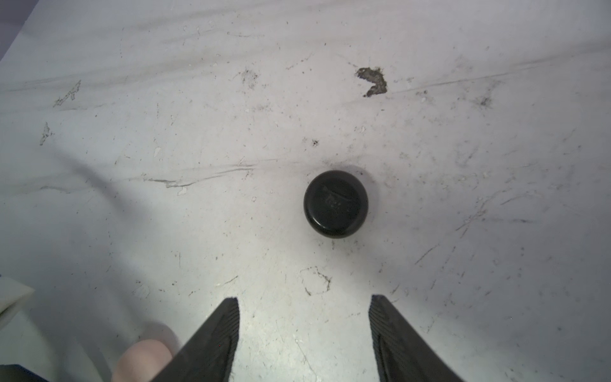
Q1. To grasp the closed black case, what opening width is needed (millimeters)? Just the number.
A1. 48

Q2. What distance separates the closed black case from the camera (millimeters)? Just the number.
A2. 159

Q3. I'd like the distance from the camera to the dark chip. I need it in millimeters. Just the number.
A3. 192

